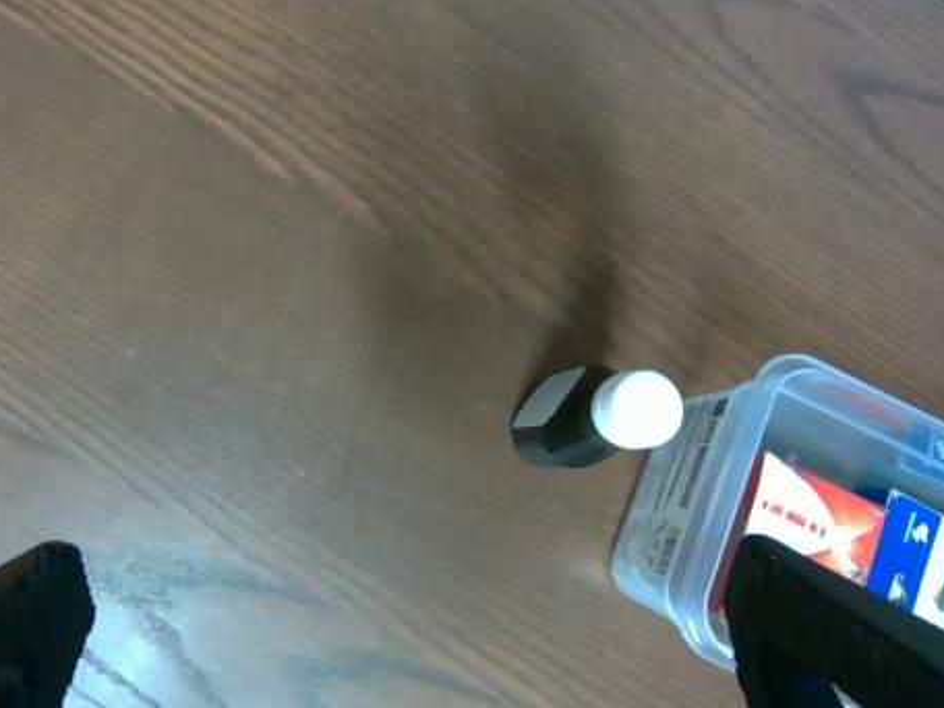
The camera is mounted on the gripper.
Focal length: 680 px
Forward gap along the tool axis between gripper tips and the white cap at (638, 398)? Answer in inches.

The gripper's remaining advance to be level with the white cap at (638, 398) is 5.9 inches.

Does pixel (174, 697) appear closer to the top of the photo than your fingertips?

No.

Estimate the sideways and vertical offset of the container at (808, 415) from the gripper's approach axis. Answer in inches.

To line the gripper up with the container at (808, 415) in its own frame, it should move 7.8 inches right and 4.0 inches down.

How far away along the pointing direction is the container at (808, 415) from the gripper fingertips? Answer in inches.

In the pointing direction, the distance still to close between the jaws and the container at (808, 415) is 7.8 inches.

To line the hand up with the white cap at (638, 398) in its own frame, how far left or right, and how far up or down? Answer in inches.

To center the white cap at (638, 398) on the tool axis, the gripper moves 3.7 inches right and 2.4 inches down.

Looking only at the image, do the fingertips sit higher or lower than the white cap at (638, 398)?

In the image, the fingertips appear lower than the white cap at (638, 398).

